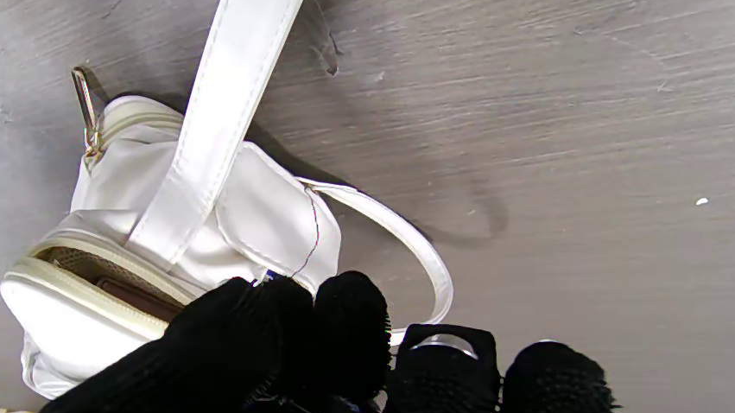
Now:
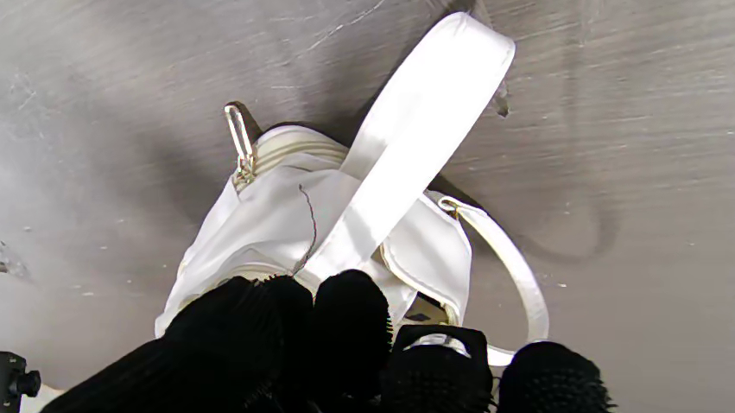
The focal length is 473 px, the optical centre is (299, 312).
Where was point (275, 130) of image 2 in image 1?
[118, 100]
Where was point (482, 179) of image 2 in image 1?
[338, 154]
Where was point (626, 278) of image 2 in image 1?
[508, 272]
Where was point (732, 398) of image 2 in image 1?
[641, 409]
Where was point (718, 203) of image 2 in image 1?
[578, 181]
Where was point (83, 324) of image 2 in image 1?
out of view
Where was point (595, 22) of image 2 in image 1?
out of view
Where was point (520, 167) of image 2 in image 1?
[372, 140]
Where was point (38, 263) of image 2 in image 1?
out of view
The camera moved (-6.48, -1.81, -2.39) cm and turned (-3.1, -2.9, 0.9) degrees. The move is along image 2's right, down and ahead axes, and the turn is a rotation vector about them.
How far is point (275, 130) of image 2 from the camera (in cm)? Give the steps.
In image 1: (118, 100)
Lens distortion: small
Corrected for the turn = (118, 100) rotated by (3.1, 2.9, -0.9) degrees = (137, 75)
Disparity in x = 137 − 275 = -138 px
Pixels from centre = 137 − 299 = -162 px
Depth = (focal length × move right − pixels from centre × move ahead) / disparity = (473 × (-6.48) − (-162) × (-2.39)) / (-138) = (-3065.04 − 387.18) / (-138) = -3452.22 / (-138) = 25.0 cm
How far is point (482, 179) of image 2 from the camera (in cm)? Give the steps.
In image 1: (338, 154)
Lens distortion: small
Corrected for the turn = (338, 154) rotated by (3.1, 2.9, -0.9) degrees = (360, 123)
Disparity in x = 360 − 482 = -122 px
Pixels from centre = 360 − 299 = 61 px
Depth = (focal length × move right − pixels from centre × move ahead) / disparity = (473 × (-6.48) − 61 × (-2.39)) / (-122) = (-3065.04 − (-145.79)) / (-122) = -2919.25 / (-122) = 23.9 cm
